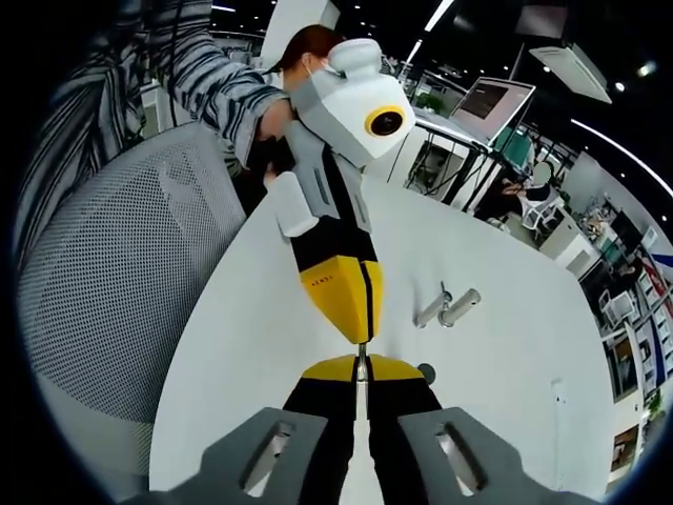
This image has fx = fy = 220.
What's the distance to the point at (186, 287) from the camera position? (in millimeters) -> 209 mm
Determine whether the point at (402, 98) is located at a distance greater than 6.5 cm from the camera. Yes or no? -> yes
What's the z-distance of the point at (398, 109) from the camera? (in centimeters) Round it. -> 12 cm
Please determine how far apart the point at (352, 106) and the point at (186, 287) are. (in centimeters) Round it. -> 25 cm
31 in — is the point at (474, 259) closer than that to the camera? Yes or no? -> yes
